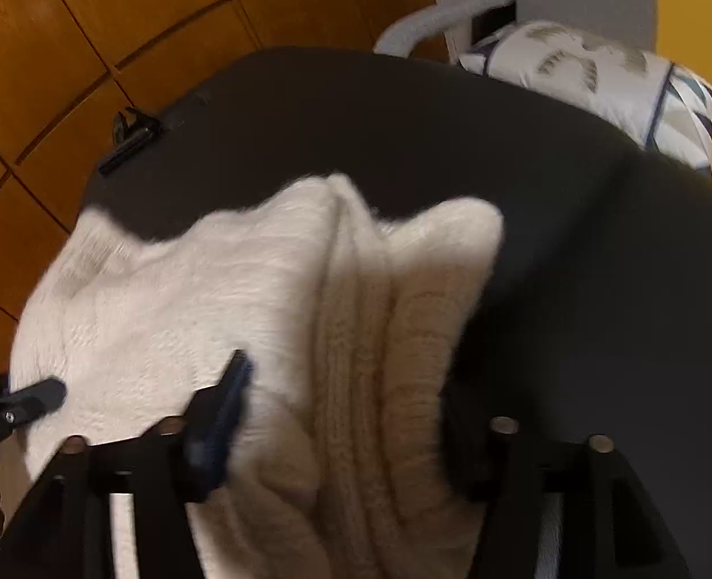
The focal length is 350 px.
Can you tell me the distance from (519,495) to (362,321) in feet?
0.29

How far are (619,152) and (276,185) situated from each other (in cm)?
28.4

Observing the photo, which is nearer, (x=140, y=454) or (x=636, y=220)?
(x=140, y=454)

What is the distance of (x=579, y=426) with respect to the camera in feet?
0.40

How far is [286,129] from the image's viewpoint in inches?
13.70

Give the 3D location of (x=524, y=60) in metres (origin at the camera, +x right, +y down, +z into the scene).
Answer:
(0.288, -0.373, 0.442)

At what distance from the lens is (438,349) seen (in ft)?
0.38

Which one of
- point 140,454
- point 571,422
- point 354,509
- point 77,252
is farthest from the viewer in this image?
point 77,252

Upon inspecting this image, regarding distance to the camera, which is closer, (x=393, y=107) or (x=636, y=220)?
(x=636, y=220)

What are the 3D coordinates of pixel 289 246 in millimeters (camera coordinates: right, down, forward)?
(-28, -18, 144)

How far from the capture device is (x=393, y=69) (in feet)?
1.18

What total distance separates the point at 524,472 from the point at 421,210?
0.18 m

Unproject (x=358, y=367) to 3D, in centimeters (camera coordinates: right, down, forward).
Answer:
(0.1, 2.8, 12.4)

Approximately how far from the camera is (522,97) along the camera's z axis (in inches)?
10.14

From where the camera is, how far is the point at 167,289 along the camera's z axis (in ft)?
0.56

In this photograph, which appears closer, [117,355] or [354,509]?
[354,509]

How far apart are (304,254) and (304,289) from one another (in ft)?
0.05

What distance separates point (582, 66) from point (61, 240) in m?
1.25

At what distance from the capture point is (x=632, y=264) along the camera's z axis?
150 millimetres

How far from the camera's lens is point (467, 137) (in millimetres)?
247

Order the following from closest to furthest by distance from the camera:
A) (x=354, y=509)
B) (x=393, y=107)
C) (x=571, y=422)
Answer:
(x=354, y=509) → (x=571, y=422) → (x=393, y=107)

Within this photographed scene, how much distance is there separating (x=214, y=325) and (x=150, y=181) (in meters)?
0.39

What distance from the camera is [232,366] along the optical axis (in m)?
0.11
